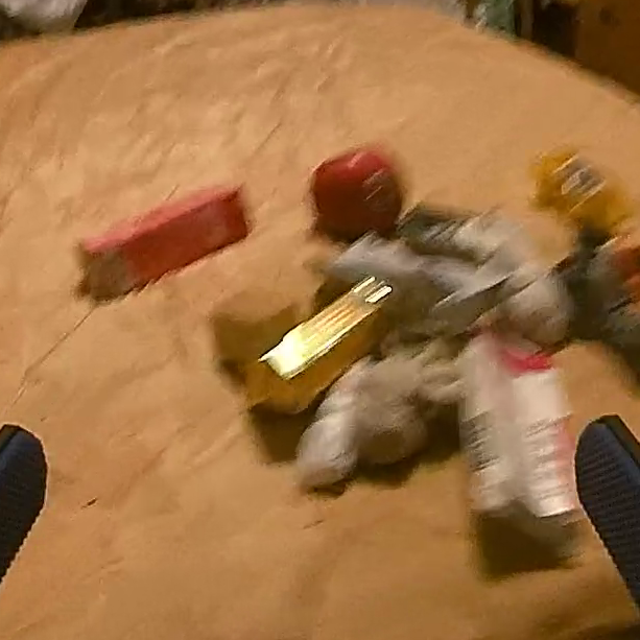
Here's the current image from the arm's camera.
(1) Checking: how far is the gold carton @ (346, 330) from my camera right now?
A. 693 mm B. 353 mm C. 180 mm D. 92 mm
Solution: B.
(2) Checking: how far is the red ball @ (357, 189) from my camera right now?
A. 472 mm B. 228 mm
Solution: A.
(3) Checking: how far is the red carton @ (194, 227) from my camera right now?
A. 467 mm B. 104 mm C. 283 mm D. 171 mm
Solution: A.
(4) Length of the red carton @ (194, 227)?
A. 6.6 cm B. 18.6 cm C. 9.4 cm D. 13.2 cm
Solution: D.
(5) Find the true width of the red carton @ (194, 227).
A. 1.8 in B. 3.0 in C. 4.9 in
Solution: A.
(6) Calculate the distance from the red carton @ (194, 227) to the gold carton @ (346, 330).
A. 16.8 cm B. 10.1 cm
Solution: A.
